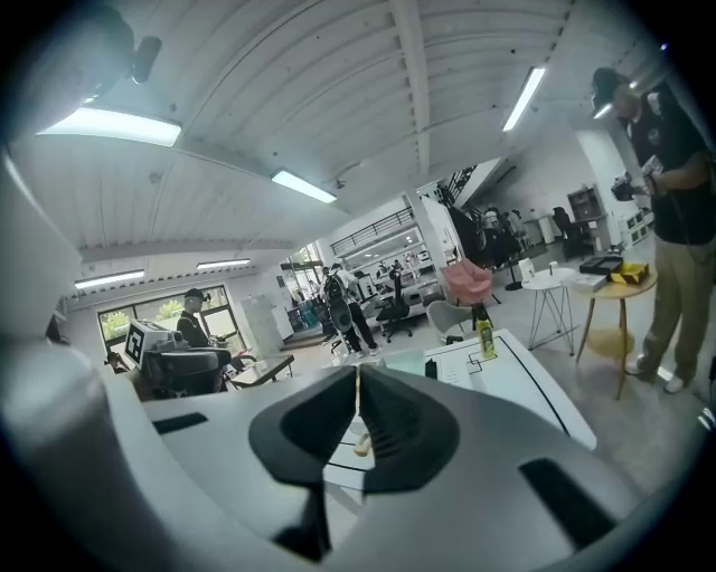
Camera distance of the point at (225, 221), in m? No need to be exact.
2.25 m.

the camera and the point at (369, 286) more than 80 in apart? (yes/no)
Yes.

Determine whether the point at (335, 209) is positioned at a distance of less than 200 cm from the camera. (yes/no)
No.

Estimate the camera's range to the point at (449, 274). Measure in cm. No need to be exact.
269 cm.

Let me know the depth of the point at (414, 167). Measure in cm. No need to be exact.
287 cm.

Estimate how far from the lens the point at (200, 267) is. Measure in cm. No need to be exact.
245 cm.

